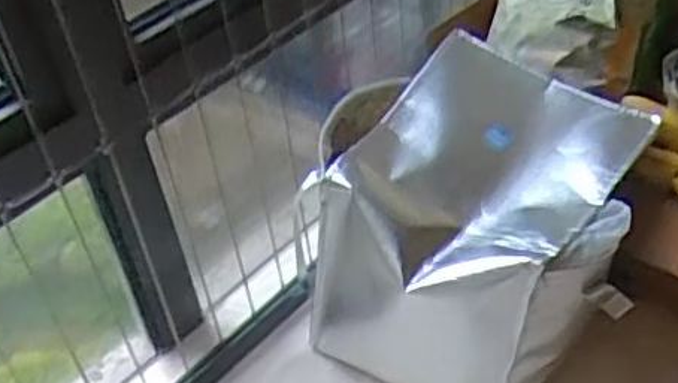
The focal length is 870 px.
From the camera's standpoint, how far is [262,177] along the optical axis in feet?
3.85

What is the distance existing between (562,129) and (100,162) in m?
0.50

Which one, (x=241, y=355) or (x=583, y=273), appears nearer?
(x=583, y=273)

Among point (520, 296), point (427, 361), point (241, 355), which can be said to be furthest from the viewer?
point (241, 355)

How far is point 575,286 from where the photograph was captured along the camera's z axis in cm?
86.2

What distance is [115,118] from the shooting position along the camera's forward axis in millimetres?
934

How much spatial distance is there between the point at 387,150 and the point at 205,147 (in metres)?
0.24

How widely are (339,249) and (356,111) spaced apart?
7.74 inches

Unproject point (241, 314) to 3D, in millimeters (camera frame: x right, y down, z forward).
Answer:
(-124, 158, 1121)

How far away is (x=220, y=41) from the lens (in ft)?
3.03

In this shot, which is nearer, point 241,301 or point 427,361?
point 427,361

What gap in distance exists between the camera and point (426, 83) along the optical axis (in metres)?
1.01

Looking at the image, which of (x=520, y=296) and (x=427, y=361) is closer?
(x=520, y=296)

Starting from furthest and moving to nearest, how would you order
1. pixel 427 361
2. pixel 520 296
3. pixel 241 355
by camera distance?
pixel 241 355, pixel 427 361, pixel 520 296

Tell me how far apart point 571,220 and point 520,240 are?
58 millimetres

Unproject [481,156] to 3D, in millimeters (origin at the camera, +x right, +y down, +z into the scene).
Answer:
(160, -40, 969)

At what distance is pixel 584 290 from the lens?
87.3 centimetres

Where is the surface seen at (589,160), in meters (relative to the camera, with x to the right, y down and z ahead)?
(0.275, -0.035, 0.936)

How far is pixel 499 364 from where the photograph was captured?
0.92m

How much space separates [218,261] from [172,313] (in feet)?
0.87

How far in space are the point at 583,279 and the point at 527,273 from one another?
2.83 inches

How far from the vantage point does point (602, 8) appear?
100.7cm

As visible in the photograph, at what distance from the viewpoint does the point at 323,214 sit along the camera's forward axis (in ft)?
3.19
